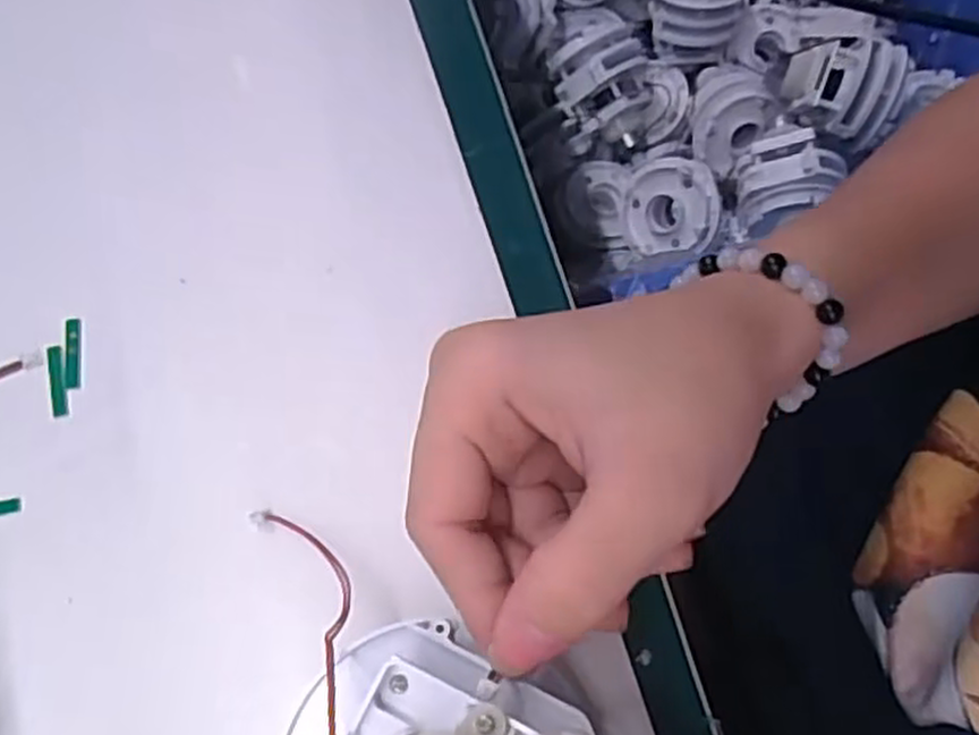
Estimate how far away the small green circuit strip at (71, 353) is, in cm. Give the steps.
Edges: (72, 317), (71, 389)
True size ≈ 2.1 cm
Size in pixels = √((72 - 71)² + (389 - 317)²) = 72 px
Focal length ≈ 840 px
Distance from the camera = focal length · true size / size in pixels = 840 · 2.1 / 72 = 24.5 cm
